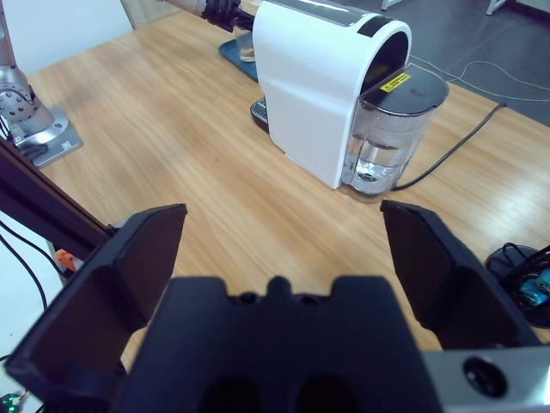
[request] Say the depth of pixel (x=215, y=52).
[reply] Pixel (x=215, y=52) lies at roughly 709 mm from the camera.
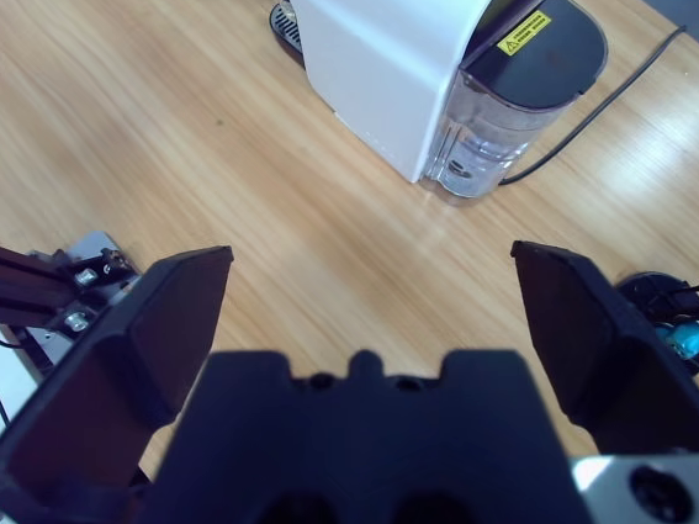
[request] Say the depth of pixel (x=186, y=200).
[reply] Pixel (x=186, y=200) lies at roughly 401 mm from the camera.
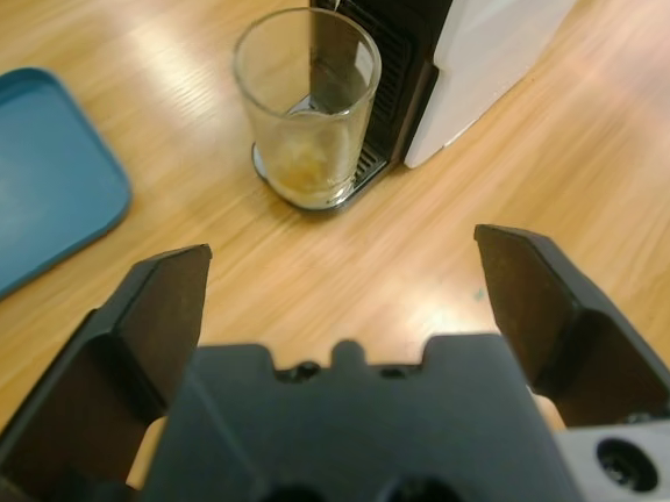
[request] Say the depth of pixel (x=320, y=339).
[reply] Pixel (x=320, y=339) lies at roughly 229 mm from the camera.
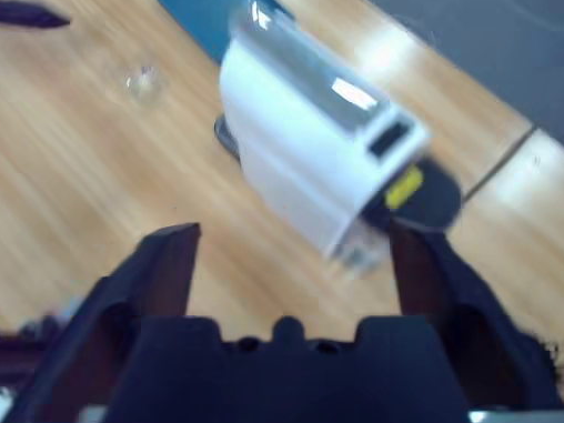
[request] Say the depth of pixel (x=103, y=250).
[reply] Pixel (x=103, y=250) lies at roughly 458 mm from the camera.
